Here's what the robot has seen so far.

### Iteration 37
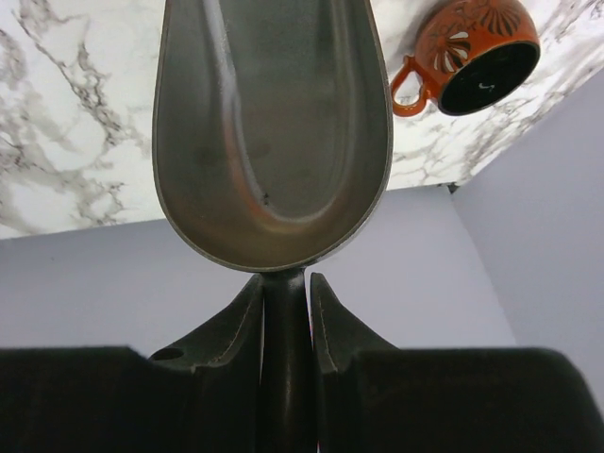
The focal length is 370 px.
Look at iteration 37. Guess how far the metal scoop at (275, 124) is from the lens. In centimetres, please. 14.8

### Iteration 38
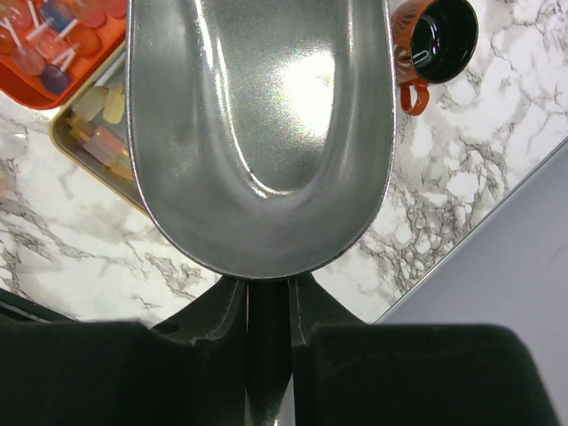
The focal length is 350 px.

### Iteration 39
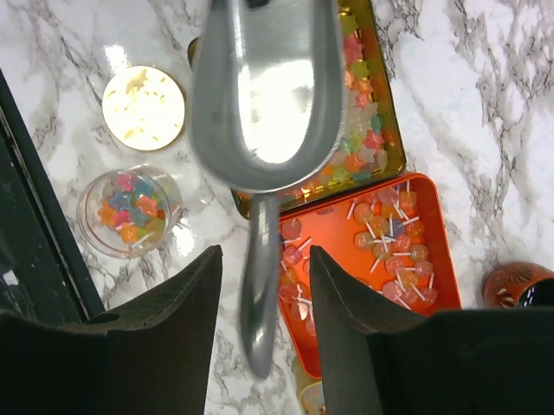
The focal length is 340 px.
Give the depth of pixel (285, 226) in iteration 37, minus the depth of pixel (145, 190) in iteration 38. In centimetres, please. 3.3
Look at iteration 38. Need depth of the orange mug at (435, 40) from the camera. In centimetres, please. 35.1

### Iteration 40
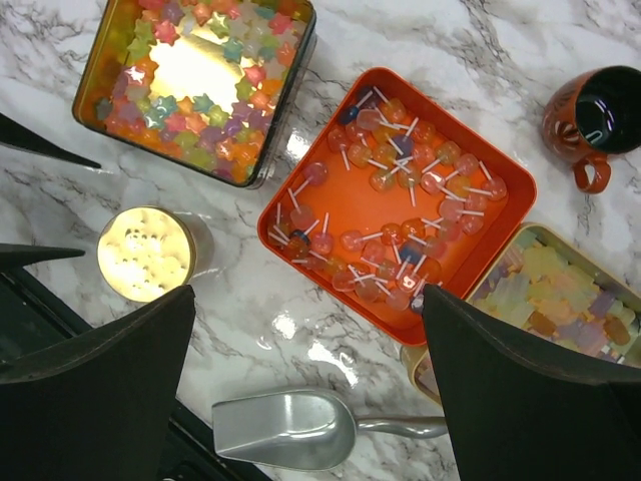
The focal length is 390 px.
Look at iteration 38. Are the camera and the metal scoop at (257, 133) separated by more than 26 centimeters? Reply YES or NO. NO
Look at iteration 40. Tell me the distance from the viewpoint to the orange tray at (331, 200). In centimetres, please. 39.0
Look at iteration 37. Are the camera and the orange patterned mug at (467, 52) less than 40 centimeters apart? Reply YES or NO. YES
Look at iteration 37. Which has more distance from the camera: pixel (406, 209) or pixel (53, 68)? pixel (406, 209)
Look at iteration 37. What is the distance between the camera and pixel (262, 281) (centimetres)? 12.4
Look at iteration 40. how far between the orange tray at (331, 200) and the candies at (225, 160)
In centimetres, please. 10.8
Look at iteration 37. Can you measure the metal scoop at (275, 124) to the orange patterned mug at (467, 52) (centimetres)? 17.0
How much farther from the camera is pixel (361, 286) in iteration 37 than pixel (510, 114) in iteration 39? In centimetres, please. 16.0
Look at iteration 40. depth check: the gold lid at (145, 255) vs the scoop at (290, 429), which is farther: scoop
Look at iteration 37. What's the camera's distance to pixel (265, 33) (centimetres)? 14.3
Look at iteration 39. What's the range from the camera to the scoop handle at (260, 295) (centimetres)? 15.9
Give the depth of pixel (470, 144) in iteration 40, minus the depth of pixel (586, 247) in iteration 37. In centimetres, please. -9.2
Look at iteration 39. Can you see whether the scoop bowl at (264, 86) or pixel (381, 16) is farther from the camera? pixel (381, 16)
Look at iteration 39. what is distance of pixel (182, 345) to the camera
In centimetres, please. 8.9
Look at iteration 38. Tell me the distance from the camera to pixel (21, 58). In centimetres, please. 27.5
